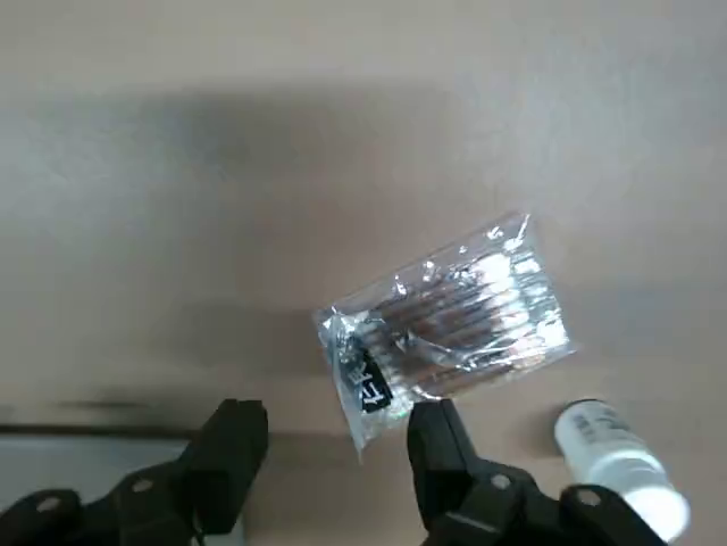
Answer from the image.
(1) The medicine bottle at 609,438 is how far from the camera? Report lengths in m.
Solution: 0.194 metres.
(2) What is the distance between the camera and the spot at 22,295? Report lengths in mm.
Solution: 213 millimetres.
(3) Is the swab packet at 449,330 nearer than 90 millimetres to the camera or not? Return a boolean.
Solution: False
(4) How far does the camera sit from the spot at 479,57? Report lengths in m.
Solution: 0.174 metres.
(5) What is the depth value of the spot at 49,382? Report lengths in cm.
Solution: 22.8 centimetres.
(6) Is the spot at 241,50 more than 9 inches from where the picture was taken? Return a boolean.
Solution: False
